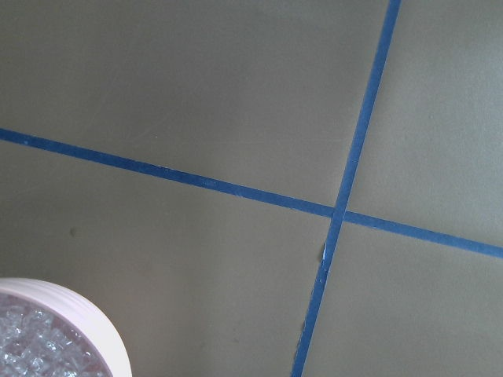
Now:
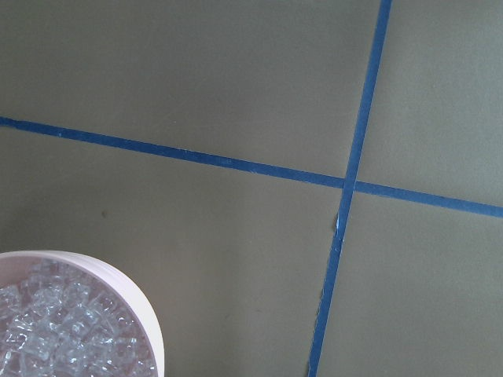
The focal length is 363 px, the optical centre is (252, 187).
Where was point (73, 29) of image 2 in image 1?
[46, 26]
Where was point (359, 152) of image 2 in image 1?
[351, 181]
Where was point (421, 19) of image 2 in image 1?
[423, 46]
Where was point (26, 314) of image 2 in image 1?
out of view
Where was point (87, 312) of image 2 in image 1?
[48, 345]
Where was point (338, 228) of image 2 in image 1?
[324, 258]
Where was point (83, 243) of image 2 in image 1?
[48, 264]
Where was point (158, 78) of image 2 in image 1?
[140, 88]
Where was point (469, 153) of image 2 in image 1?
[462, 188]
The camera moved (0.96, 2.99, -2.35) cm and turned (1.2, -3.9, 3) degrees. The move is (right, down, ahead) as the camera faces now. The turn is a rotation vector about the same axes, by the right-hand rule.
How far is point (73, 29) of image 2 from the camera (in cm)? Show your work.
Same point in image 1: (46, 26)
Lens distortion: small
With the camera's turn undone = (46, 26) rotated by (-1.2, 3.9, -3) degrees = (72, 50)
Parallax in y = 50 - 29 = 21 px
Pixels from centre = 50 - 187 = -137 px
Depth = (focal length · move down - pixels from centre · move ahead) / parallax = (363 · 2.99 - (-137) · (-2.35)) / 21 = (1085.37 - 321.95) / 21 = 763.42 / 21 = 36.4 cm
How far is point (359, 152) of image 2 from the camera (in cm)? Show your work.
Same point in image 1: (351, 181)
Lens distortion: small
With the camera's turn undone = (351, 181) rotated by (-1.2, 3.9, -3) degrees = (378, 183)
Parallax in y = 183 - 152 = 31 px
Pixels from centre = 183 - 187 = -4 px
Depth = (focal length · move down - pixels from centre · move ahead) / parallax = (363 · 2.99 - (-4) · (-2.35)) / 31 = (1085.37 - 9.4) / 31 = 1075.97 / 31 = 34.7 cm
